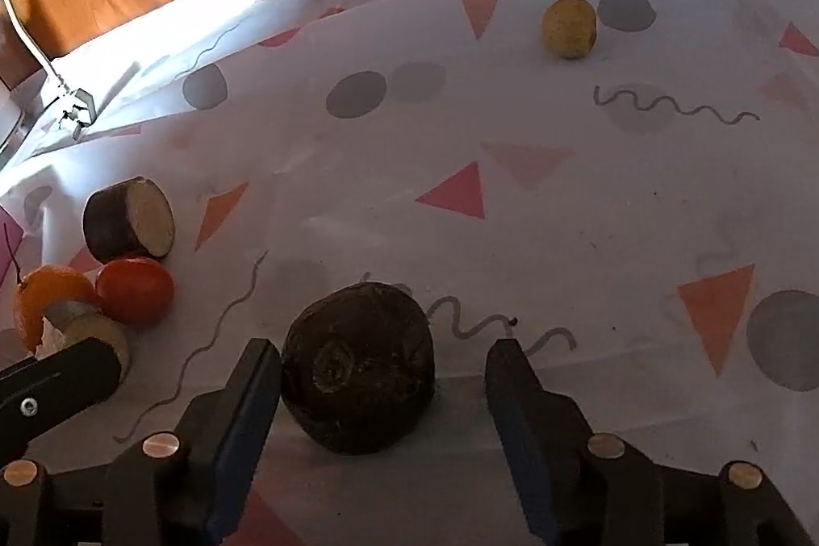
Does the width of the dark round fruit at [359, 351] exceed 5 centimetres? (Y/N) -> N
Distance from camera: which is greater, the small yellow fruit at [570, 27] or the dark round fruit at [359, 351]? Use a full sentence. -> Of the small yellow fruit at [570, 27] and the dark round fruit at [359, 351], the one farther from the camera is the small yellow fruit.
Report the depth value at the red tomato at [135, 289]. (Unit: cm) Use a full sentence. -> In this image, the depth of the red tomato at [135, 289] is roughly 16.5 centimetres.
